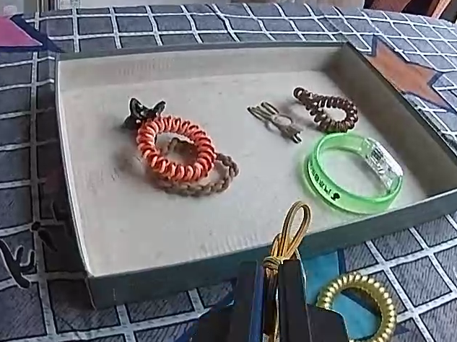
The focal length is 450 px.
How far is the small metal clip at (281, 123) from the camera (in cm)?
40.3
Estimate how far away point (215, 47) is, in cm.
39.2
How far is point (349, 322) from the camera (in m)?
0.255
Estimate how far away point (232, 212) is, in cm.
29.4
